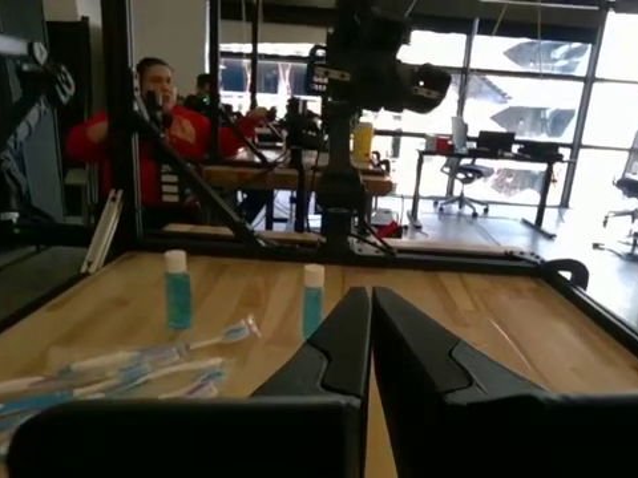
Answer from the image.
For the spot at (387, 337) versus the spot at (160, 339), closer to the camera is the spot at (387, 337).
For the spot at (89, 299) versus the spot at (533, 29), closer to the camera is the spot at (89, 299).
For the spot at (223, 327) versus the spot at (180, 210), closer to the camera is the spot at (223, 327).
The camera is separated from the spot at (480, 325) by 55 cm.
